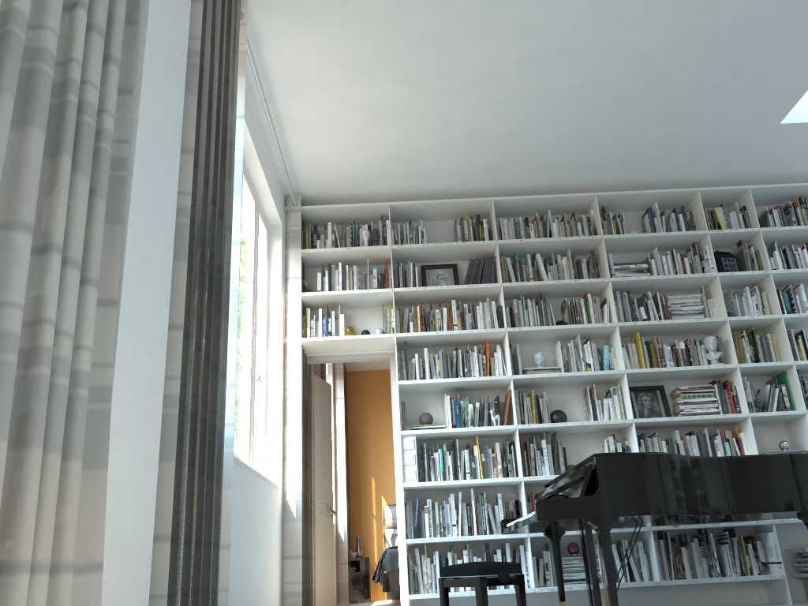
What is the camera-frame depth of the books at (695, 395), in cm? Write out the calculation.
Opposite edges: (670, 396), (715, 394)
Physical size parallel to the image plane ~ 33.9 cm
Apparent size = sqrt((715 - 670)**2 + (396 - 394)**2) = 45 px
Focal length ~ 700 px
Depth = focal length * physical size / apparent size = 700 * 33.9 / 45 = 527.3 cm
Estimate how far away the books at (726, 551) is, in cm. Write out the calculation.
Opposite edges: (721, 532), (731, 576)
Physical size parallel to the image plane ~ 31.8 cm
Apparent size = sqrt((731 - 721)**2 + (576 - 532)**2) = 45 px
Depth = focal length * physical size / apparent size = 700 * 31.8 / 45 = 494.7 cm
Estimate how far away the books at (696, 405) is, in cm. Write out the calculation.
Opposite edges: (673, 405), (718, 403)
Physical size parallel to the image plane ~ 34.1 cm
Apparent size = sqrt((718 - 673)**2 + (405 - 403)**2) = 45 px
Depth = focal length * physical size / apparent size = 700 * 34.1 / 45 = 530.4 cm
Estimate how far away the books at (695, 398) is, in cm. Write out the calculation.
Opposite edges: (672, 398), (716, 398)
Physical size parallel to the image plane ~ 33.0 cm
Apparent size = 716 - 672 = 44 px
Depth = focal length * physical size / apparent size = 700 * 33.0 / 44 = 525.0 cm
